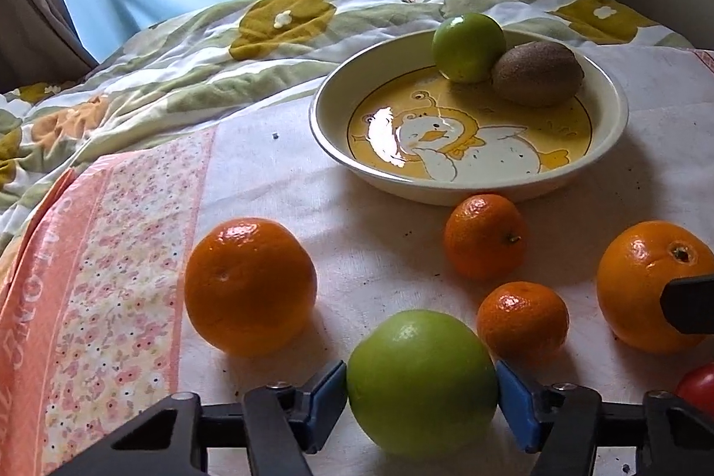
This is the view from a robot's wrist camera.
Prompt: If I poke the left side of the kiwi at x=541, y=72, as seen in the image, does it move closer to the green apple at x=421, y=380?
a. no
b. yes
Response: a.

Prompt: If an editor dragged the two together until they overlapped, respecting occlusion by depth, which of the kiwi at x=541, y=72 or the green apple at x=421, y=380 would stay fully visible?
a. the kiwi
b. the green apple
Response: b.

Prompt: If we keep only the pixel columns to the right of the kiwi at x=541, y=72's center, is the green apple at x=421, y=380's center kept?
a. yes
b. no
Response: b.

